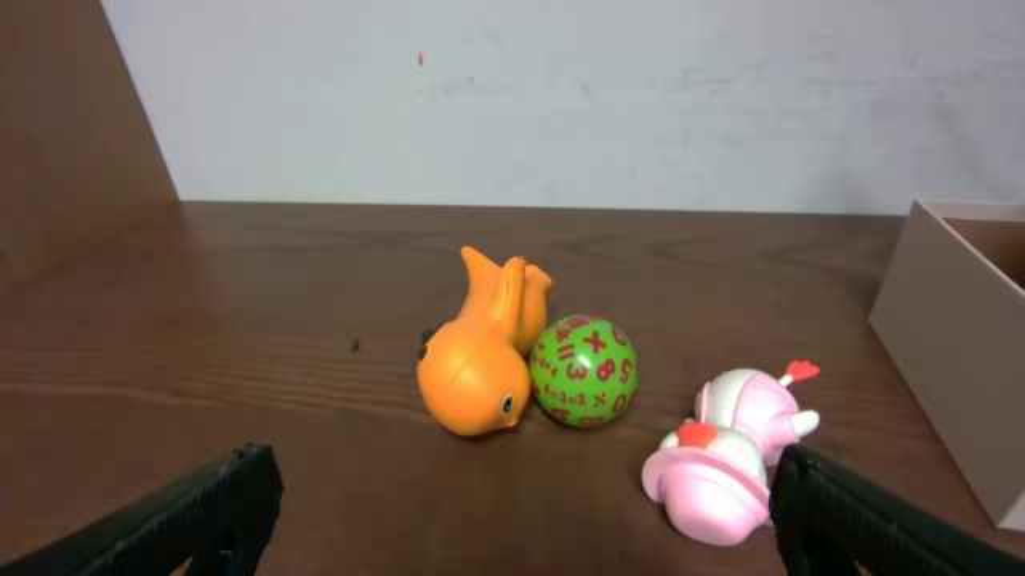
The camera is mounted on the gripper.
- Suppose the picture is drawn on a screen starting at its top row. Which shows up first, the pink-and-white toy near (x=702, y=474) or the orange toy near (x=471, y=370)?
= the orange toy
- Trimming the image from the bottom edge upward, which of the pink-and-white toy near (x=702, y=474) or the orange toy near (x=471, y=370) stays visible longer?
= the orange toy
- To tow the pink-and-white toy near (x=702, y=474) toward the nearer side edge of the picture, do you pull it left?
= no
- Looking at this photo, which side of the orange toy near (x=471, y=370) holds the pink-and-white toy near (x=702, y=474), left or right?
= right
